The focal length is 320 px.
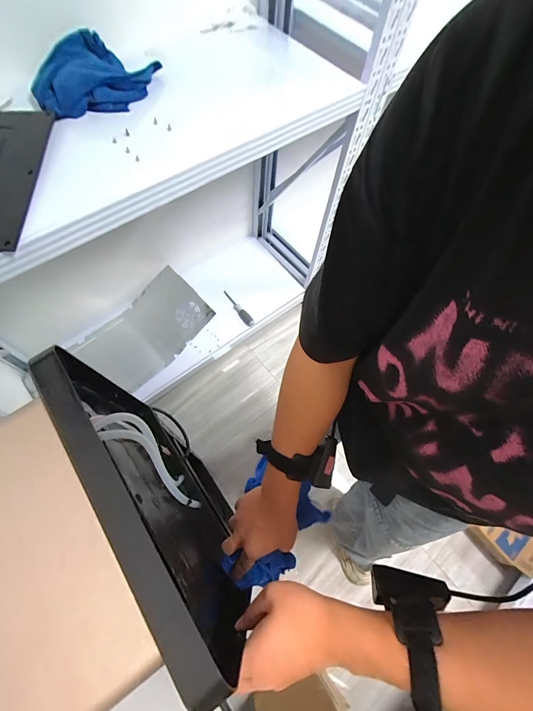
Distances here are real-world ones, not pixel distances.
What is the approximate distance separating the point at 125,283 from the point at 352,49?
112.0cm

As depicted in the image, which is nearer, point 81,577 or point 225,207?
point 81,577

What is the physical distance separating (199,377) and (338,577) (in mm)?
893

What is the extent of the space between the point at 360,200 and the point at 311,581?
1.218 meters

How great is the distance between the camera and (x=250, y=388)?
1.383 meters

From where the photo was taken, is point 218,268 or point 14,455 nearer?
point 14,455

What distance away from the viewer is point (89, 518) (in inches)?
10.03

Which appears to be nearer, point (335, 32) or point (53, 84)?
point (53, 84)

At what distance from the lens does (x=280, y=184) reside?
50.62 inches

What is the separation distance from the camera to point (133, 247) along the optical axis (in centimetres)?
117.5

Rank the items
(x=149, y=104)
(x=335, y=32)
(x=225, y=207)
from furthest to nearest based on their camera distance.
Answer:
(x=225, y=207) → (x=335, y=32) → (x=149, y=104)

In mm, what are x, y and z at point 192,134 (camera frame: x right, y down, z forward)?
(-200, -594, 852)

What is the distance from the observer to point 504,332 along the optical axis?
7.75 inches

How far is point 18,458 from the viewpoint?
27.6cm

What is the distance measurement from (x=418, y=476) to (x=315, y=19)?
1.252 m

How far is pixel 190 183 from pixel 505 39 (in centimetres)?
56.4

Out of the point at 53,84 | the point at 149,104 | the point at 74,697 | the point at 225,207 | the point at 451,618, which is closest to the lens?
the point at 74,697

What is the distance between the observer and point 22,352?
110.0 cm

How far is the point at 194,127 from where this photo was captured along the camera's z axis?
844 millimetres

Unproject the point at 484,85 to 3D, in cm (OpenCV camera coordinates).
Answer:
(10.8, -13.4, 15.7)

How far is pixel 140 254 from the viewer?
1.217m

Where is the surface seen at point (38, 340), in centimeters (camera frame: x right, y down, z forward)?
(-80.6, -5.3, 112.0)

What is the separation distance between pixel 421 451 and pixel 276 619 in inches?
8.31
